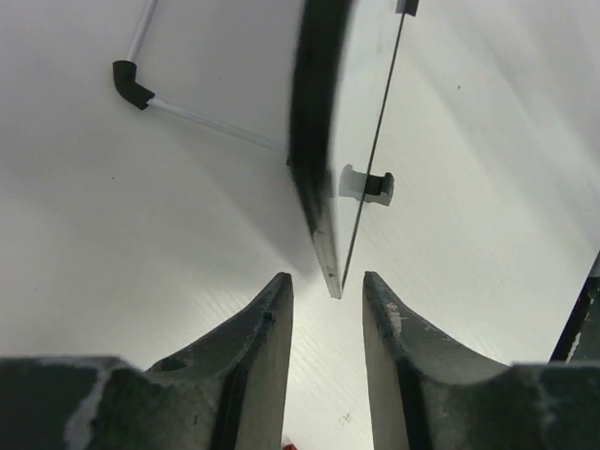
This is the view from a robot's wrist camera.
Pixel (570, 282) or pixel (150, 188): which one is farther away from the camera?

pixel (570, 282)

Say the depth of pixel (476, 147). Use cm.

35.4cm

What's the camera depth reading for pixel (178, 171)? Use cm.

23.0cm

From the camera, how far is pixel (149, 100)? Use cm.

22.7cm

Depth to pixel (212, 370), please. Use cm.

7.0cm

